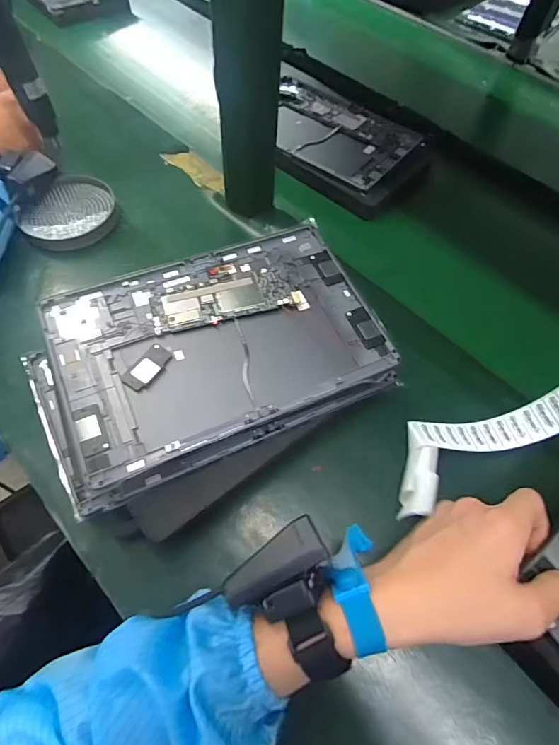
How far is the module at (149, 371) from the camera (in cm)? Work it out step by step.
Endpoints: (167, 349), (129, 387)
Physical size: about 4.2 cm
Size in the image = sqrt((167 - 129)^2 + (387 - 349)^2) = 54 px
Focal length: about 420 px
Distance = focal length * physical size / size in the image = 420 * 4.2 / 54 = 32.7 cm
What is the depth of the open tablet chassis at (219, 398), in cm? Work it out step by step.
Endpoints: (67, 427), (382, 323)
Physical size: about 27.6 cm
Size in the image = sqrt((382 - 67)^2 + (427 - 323)^2) = 332 px
Distance = focal length * physical size / size in the image = 420 * 27.6 / 332 = 34.9 cm
